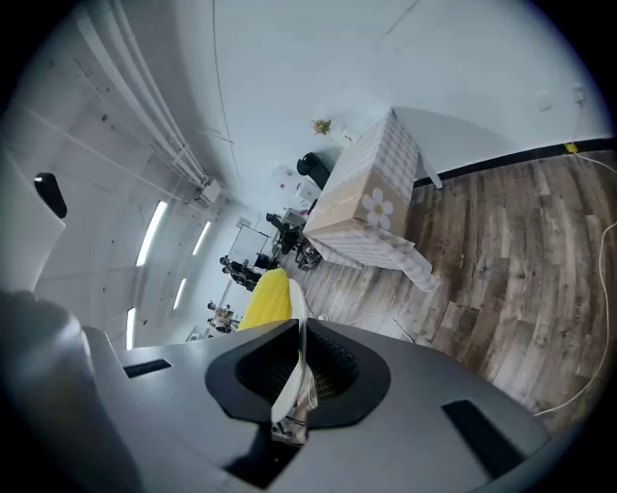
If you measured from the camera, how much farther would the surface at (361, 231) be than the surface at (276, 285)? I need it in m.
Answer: 0.441 m
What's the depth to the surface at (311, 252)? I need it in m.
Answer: 2.458 m
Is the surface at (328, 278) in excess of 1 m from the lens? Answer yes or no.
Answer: yes
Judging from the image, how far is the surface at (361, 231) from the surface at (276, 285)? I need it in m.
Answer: 0.522 m
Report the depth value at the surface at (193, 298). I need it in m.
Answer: 4.506 m
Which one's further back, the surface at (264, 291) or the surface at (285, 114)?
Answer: the surface at (285, 114)
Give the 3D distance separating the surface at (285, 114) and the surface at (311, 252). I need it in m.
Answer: 1.972 m
